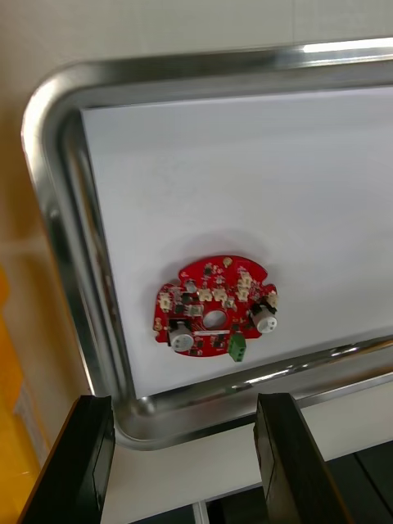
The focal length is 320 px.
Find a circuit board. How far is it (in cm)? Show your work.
Position in the image: (212, 300)
Opposite edges: (156, 299), (274, 312)
Size in the image = √((274 − 156)² + (312 − 299)²) = 119 px
True size ≈ 8.8 cm
Depth = focal length × true size / size in the image = 320 × 8.8 / 119 = 23.7 cm
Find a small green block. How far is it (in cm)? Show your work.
Position in the image: (237, 346)
Opposite edges: (235, 361), (239, 333)
Size in the image = √((239 − 235)² + (361 − 333)²) = 28 px
True size ≈ 2.1 cm
Depth = focal length × true size / size in the image = 320 × 2.1 / 28 = 24.0 cm
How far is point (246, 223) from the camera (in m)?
0.229
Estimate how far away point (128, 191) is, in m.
0.203
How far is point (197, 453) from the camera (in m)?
0.295
